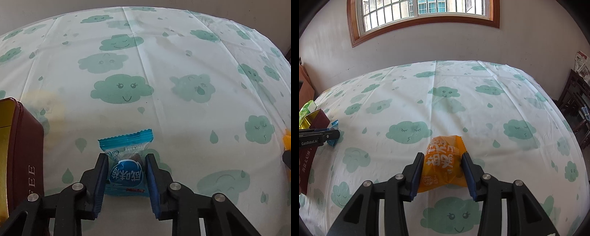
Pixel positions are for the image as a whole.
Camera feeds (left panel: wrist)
[INFO] the blue snack packet at (126, 168) range from camera: 10.1 centimeters
[INFO] viewer distance to the worktop at (152, 75): 18.2 centimeters
[INFO] distance from the worktop at (152, 75) to the blue snack packet at (126, 168): 12.1 centimeters
[INFO] range to the spot at pixel (16, 163): 7.3 centimeters
[INFO] distance from the spot at pixel (53, 43) to the spot at pixel (242, 149): 32.3 centimeters
